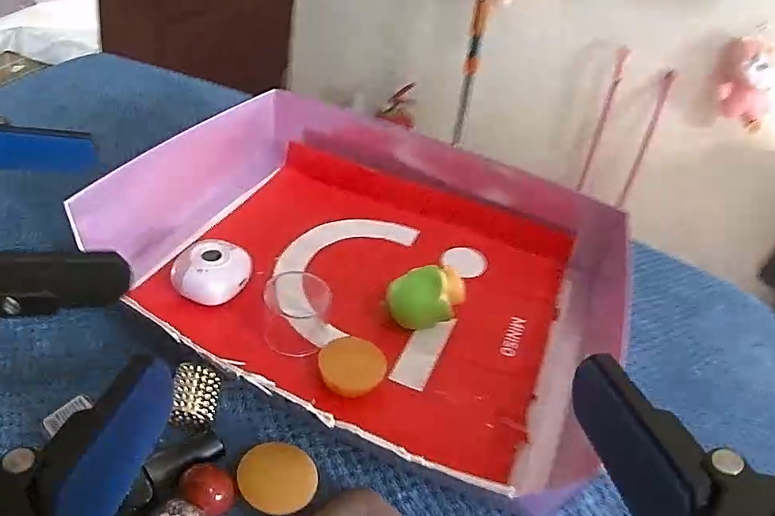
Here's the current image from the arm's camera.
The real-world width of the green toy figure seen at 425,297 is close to 4.8 cm.
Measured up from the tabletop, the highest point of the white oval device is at 2.6 cm.
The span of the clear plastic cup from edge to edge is 3.9 cm.
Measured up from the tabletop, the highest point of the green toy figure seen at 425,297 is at 4.1 cm.
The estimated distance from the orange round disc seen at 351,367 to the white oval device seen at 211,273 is 10.2 cm.
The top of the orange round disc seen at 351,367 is 1.7 cm above the tabletop.
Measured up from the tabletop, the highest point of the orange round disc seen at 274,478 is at 1.7 cm.
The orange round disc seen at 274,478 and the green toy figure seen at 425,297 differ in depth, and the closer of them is the orange round disc.
